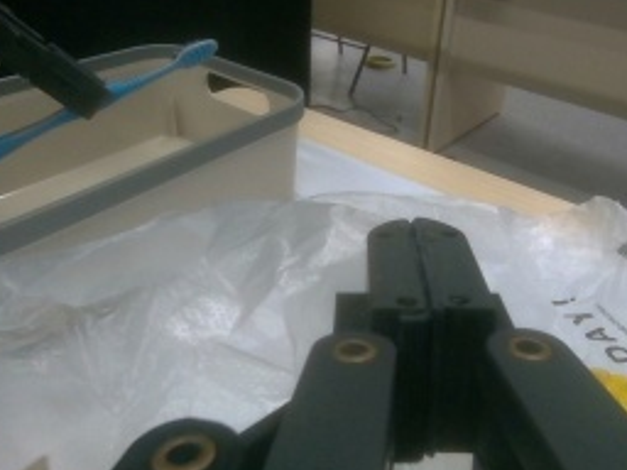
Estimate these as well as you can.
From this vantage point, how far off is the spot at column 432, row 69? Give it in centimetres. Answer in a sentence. Measured from the camera, the spot at column 432, row 69 is 173.6 cm away.
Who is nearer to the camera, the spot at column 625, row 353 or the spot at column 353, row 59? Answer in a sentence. In the comparison between the spot at column 625, row 353 and the spot at column 353, row 59, the closer to the camera is the spot at column 625, row 353.
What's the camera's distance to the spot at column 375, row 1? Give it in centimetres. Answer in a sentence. Measured from the camera, the spot at column 375, row 1 is 175.8 cm away.
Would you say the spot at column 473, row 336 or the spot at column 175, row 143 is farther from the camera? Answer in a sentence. Of the spot at column 473, row 336 and the spot at column 175, row 143, the more remote from the camera is the spot at column 175, row 143.
